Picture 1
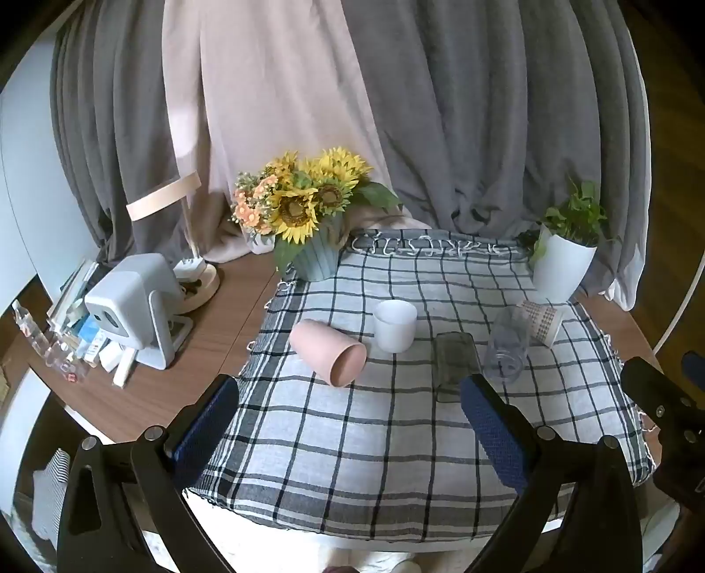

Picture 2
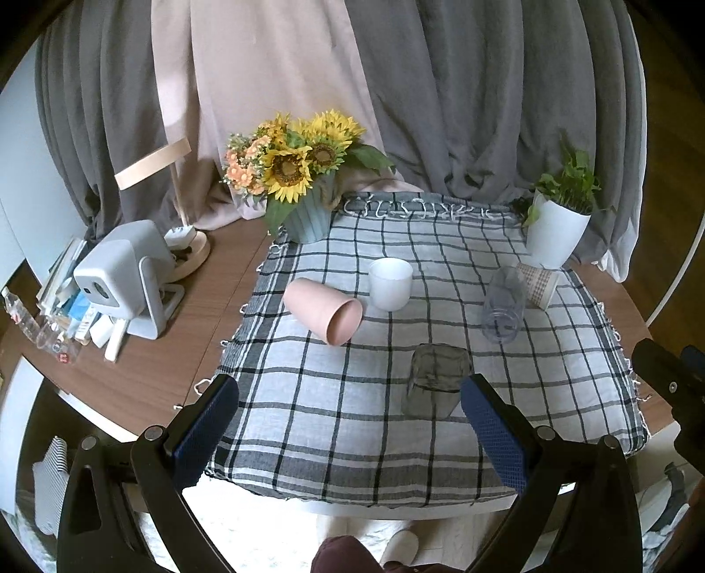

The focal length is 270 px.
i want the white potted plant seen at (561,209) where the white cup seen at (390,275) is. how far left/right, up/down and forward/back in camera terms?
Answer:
0.342 m left, then 0.134 m down, then 0.036 m forward
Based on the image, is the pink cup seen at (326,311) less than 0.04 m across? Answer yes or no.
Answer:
no
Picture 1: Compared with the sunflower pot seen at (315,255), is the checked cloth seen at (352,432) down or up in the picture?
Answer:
down
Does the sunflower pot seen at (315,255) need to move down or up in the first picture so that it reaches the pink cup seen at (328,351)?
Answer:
down
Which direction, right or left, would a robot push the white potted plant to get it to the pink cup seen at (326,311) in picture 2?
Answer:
left
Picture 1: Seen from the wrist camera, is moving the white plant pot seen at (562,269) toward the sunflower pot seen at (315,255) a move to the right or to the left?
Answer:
left
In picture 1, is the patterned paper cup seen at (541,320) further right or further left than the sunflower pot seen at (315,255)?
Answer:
right
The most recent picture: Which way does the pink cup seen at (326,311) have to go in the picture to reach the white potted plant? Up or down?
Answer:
up
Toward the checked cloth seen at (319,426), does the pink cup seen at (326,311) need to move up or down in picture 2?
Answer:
down
